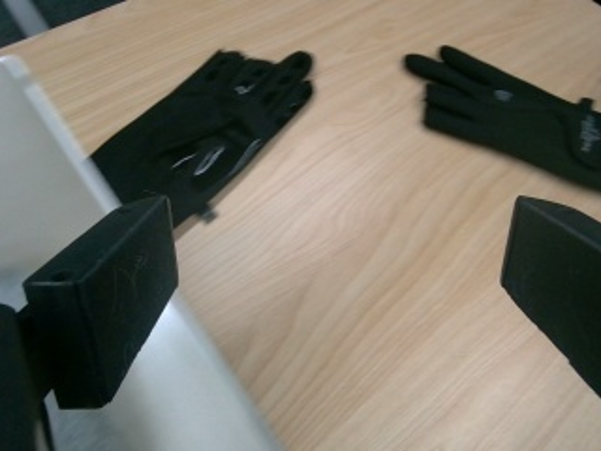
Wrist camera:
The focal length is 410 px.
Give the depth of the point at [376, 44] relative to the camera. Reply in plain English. In camera coordinates, the point at [376, 44] has a depth of 16.1 inches.
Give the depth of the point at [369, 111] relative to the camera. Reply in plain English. In camera coordinates, the point at [369, 111] has a depth of 14.4 inches.
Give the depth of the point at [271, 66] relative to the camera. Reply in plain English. In camera coordinates, the point at [271, 66] has a depth of 14.3 inches.
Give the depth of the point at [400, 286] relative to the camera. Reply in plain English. In camera coordinates, the point at [400, 286] has a depth of 11.4 inches.
